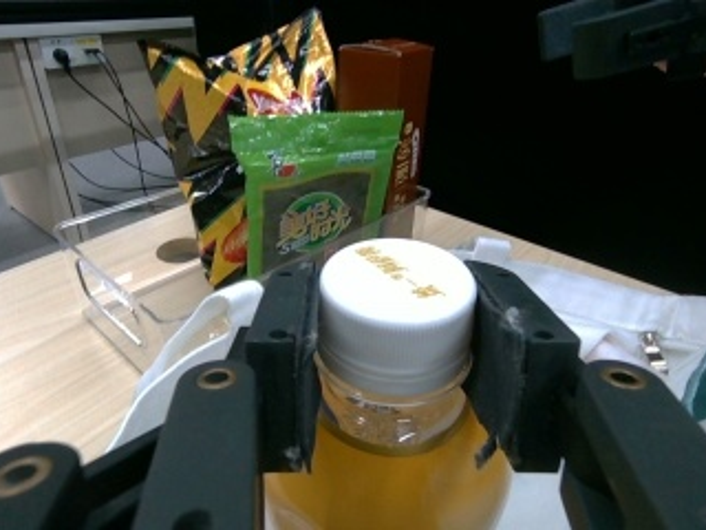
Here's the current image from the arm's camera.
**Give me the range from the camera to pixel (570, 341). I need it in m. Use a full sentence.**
Seen from the camera, pixel (570, 341) lies at a depth of 0.068 m.

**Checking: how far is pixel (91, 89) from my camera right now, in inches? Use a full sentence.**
The range from the camera to pixel (91, 89) is 55.7 in.

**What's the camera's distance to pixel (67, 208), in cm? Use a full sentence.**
Pixel (67, 208) sits 152.5 cm from the camera.

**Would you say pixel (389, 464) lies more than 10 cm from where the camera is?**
no

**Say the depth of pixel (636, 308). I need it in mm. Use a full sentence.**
The distance between the lens and pixel (636, 308) is 301 mm.

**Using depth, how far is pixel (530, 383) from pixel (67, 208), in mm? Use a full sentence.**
Going straight from pixel (530, 383) to pixel (67, 208) covers 1746 mm.

